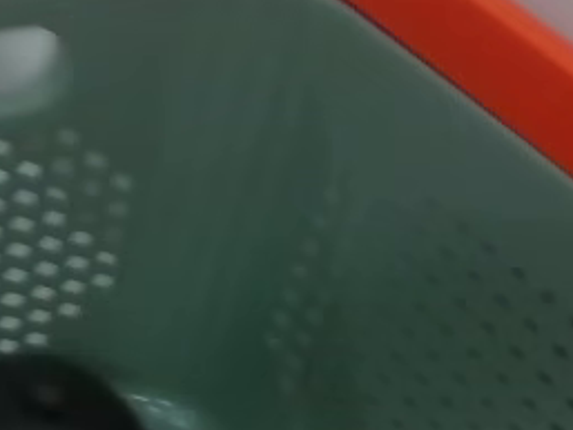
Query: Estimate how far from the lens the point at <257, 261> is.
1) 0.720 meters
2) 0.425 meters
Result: 2)
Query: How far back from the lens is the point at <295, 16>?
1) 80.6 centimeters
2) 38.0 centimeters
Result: 2)
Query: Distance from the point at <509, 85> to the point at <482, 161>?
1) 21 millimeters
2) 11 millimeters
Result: 1)
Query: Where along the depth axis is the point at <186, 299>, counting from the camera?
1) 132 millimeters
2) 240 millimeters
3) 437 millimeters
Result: 3)
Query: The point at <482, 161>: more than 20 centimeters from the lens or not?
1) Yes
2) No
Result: 1)
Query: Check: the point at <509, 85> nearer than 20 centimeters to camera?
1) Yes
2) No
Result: 2)
